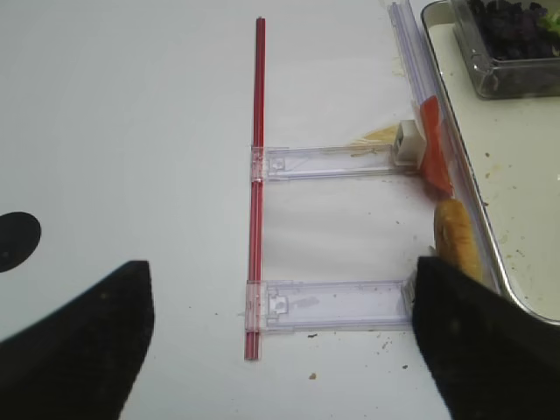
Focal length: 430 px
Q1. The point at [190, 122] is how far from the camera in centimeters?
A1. about 44.3 cm

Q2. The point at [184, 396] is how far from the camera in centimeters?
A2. about 30.1 cm

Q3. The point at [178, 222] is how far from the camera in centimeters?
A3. about 37.8 cm

